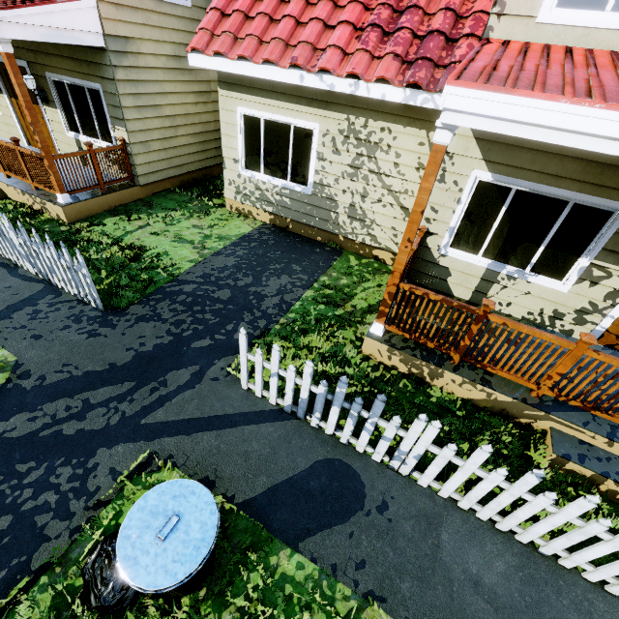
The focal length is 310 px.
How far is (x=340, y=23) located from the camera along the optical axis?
5.20 metres

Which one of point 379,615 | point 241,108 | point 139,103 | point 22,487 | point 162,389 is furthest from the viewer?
point 139,103

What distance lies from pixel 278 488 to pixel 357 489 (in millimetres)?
871

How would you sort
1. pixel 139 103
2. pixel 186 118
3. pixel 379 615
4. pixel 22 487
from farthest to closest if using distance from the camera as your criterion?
pixel 186 118
pixel 139 103
pixel 22 487
pixel 379 615

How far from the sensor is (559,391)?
4203 millimetres

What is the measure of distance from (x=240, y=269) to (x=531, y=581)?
5.96m

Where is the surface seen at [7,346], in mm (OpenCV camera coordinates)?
(-4253, 524, 4355)

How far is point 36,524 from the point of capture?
2898 millimetres

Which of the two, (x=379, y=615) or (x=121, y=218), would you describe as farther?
(x=121, y=218)

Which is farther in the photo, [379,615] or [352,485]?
[352,485]

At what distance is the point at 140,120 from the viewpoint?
756 cm

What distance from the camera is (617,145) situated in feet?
7.96

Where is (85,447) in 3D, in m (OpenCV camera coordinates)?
(-2.50, 1.54, 3.45)

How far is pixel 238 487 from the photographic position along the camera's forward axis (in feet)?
10.8

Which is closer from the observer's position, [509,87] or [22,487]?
[509,87]

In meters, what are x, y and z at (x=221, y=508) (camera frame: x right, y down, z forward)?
(-0.89, 2.02, 3.15)

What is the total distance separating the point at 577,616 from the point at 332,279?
5337mm

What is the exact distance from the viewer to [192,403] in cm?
399

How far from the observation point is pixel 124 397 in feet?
13.0

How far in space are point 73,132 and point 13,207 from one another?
272cm

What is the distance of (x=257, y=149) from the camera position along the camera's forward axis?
23.2 feet

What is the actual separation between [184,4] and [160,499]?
33.9 feet

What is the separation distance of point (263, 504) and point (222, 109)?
7.61 m
